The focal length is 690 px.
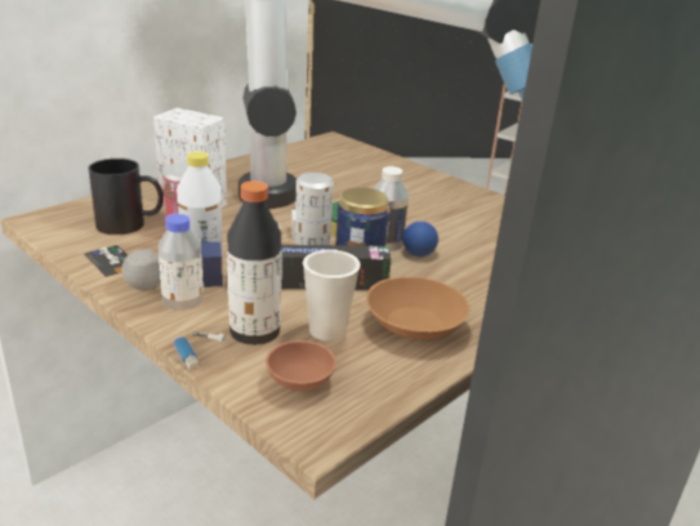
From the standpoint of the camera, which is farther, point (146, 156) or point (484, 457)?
point (146, 156)

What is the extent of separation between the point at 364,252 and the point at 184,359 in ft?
0.993

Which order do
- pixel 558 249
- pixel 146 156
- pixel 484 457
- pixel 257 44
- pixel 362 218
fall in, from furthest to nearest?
pixel 146 156, pixel 257 44, pixel 362 218, pixel 484 457, pixel 558 249

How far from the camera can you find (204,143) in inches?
43.86

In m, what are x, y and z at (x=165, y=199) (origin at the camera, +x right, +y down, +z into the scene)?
(-0.286, -0.099, 1.067)

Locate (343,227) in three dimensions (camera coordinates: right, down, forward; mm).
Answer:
(-10, -52, 1023)

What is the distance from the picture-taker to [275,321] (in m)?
0.862

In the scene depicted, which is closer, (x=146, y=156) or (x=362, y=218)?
(x=362, y=218)

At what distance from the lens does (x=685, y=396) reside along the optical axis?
94.0cm

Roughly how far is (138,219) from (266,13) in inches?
15.11

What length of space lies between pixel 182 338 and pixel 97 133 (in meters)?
0.639

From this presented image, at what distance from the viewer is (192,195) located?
96.5 cm

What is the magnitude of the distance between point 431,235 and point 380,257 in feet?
0.411

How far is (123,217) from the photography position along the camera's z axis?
3.562 ft

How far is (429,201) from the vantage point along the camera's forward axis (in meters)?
1.290

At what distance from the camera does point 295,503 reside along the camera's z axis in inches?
59.95

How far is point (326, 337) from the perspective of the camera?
2.876 feet
